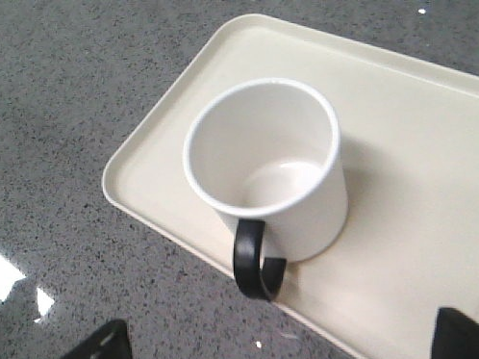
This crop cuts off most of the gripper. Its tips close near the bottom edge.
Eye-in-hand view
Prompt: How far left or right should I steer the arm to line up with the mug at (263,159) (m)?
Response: left 0.016

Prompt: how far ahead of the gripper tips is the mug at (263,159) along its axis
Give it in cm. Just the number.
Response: 24.9

